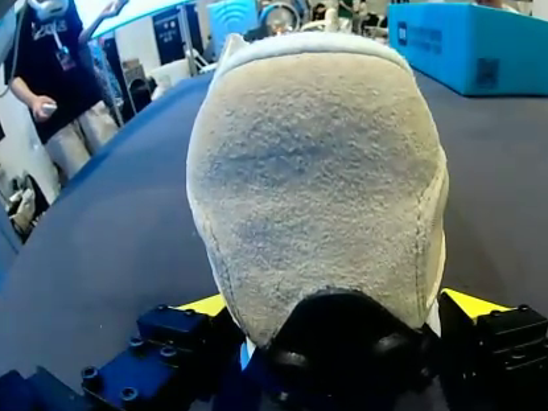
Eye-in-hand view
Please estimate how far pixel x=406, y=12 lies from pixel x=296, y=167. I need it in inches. Looks like 22.6 in.
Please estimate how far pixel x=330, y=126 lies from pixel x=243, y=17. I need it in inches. Looks like 128.4 in.
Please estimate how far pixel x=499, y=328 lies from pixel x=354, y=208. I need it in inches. Looks like 2.2 in.
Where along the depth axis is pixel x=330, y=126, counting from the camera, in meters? Roughly 0.060 m.
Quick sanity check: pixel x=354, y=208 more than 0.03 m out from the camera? yes
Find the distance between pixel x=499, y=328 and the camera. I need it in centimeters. Pixel x=499, y=328 sits about 5.3 cm away.
